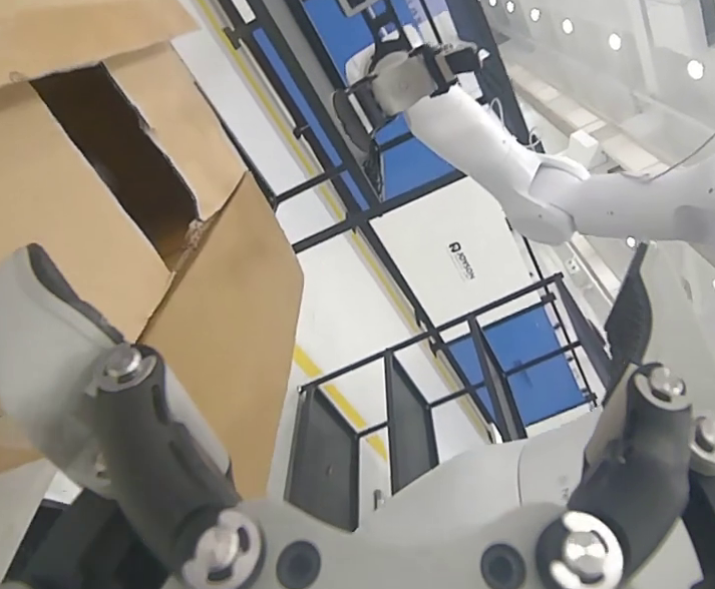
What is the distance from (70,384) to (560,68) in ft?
22.414

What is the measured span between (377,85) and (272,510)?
42.7 centimetres

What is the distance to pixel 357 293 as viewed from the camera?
3.285 m

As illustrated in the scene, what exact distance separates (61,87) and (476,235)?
11.415 feet

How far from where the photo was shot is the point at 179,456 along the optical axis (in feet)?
0.242

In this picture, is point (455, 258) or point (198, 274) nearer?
point (198, 274)

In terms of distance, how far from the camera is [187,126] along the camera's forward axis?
1.189 ft

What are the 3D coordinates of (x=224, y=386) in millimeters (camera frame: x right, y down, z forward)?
(-74, 51, 286)

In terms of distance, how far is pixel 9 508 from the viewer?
32.0 centimetres

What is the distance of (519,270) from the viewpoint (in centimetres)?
375.3

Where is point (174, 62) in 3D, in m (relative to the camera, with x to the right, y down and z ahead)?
(-0.149, -0.187, 0.378)

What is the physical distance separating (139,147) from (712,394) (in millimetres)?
367

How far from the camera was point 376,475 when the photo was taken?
7.325 feet

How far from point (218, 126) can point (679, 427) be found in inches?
16.36

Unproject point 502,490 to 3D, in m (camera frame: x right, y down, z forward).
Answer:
(0.124, 0.167, 0.422)

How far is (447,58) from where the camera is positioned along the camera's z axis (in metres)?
0.384

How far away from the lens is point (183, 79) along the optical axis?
1.248 ft

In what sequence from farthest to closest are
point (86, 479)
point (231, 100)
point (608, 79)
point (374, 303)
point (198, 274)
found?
point (608, 79), point (374, 303), point (231, 100), point (198, 274), point (86, 479)

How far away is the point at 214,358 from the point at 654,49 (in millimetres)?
6195

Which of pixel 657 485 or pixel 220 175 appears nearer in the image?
pixel 657 485

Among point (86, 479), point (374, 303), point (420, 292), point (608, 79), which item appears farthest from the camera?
point (608, 79)

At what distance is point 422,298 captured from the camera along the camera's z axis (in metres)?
3.936

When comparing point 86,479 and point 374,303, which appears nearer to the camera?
point 86,479
